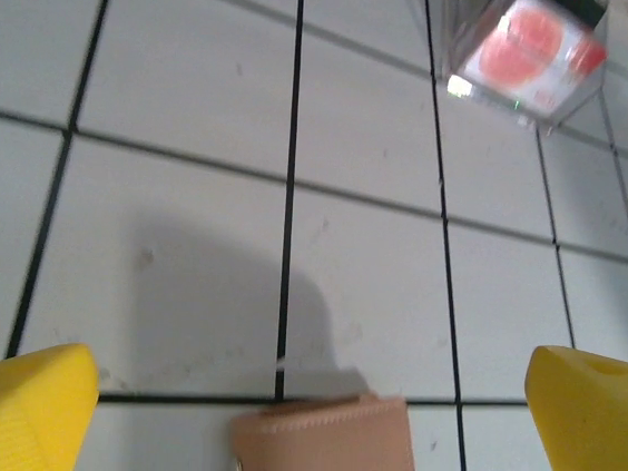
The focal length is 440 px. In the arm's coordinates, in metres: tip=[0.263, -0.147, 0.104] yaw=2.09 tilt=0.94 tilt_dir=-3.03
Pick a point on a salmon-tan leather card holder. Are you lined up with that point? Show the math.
Salmon-tan leather card holder: pixel (356, 432)
Spot straight below the gripper: (194, 372)
Error right in the image ≈ 0.061 m
Error up in the image ≈ -0.022 m
Image right, in the arm's axes = (cos(yaw), sin(yaw)) = (cos(2.09), sin(2.09)) = (-0.496, 0.868)
Image up, in the arm's axes = (-sin(yaw), cos(yaw)) = (-0.868, -0.496)
Move = error right × image right + error up × image up = 0.061 × (-0.496, 0.868) + (-0.022) × (-0.868, -0.496) = (-0.011, 0.064) m
New position = tip + move = (0.263, -0.147) + (-0.011, 0.064) = (0.252, -0.083) m
Length of the move = √((-0.011)² + 0.064²) = 0.065 m
Lined up (within 0.02 m)? 0.065 ≥ 0.02, so no
